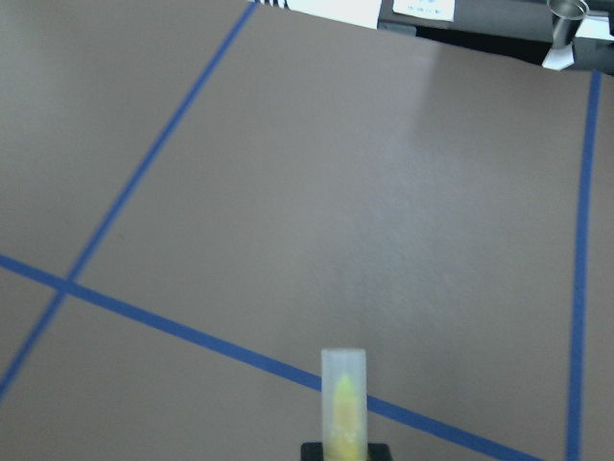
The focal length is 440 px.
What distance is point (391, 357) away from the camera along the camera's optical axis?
33.7 centimetres

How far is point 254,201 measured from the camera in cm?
41.0

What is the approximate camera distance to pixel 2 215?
16.05 inches

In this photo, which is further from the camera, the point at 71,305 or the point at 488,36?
the point at 488,36

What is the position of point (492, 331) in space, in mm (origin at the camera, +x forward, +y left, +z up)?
(345, -144, -80)

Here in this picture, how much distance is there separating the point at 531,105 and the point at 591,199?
0.393 ft

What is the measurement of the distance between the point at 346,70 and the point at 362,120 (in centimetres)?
7.5

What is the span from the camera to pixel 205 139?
1.470ft

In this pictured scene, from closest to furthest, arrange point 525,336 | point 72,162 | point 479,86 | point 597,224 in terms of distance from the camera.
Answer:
1. point 525,336
2. point 597,224
3. point 72,162
4. point 479,86

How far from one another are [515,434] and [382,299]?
0.132 meters

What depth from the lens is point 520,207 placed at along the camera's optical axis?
400 millimetres

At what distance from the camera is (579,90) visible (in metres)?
0.471

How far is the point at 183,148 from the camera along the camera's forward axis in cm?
44.3

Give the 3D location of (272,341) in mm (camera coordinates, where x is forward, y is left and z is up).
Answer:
(345, 27, -88)

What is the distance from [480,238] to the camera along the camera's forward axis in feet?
1.264

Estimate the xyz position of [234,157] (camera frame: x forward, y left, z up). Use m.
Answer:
(0.436, 0.072, 0.071)

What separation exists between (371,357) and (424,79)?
1.015 feet

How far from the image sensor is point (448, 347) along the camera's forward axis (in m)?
0.340

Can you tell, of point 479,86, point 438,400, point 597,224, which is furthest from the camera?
point 479,86

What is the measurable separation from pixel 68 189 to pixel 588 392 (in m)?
0.470

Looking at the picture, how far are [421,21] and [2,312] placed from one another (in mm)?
577

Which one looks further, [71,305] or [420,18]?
[420,18]

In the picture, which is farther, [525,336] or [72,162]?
[72,162]
